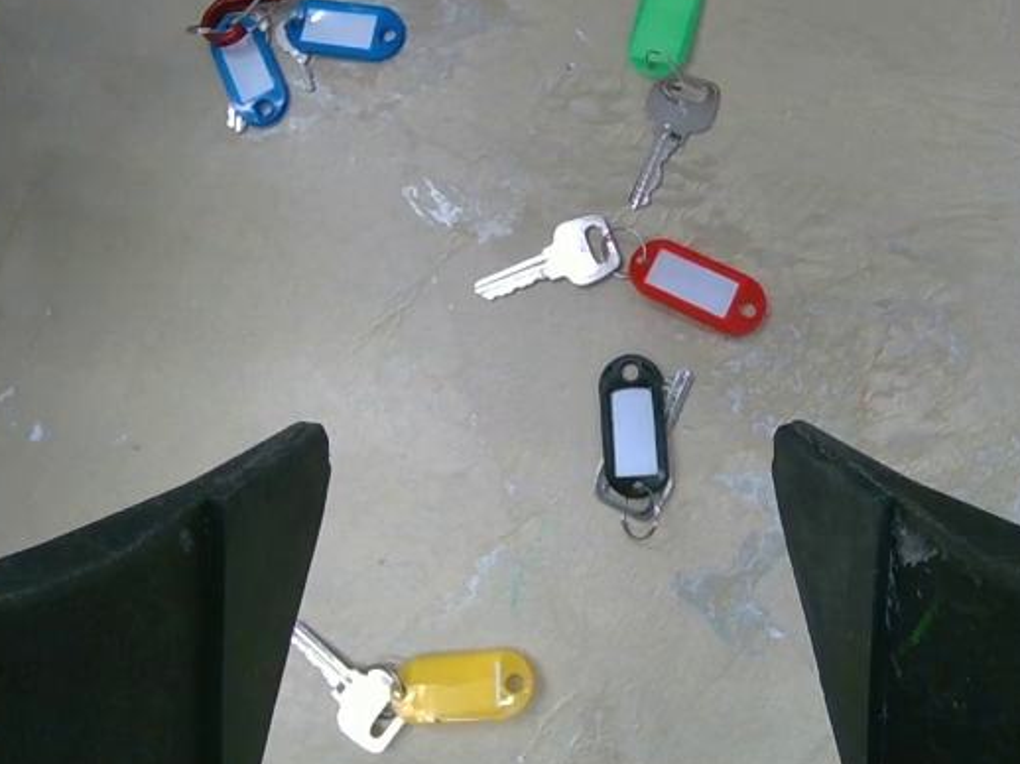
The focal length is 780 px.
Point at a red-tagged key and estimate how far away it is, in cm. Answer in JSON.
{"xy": [674, 276], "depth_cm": 26.5}
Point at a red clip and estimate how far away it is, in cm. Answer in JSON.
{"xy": [241, 0], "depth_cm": 30.7}
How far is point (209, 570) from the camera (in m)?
0.099
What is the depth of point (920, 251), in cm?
25.9
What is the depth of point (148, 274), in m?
0.303
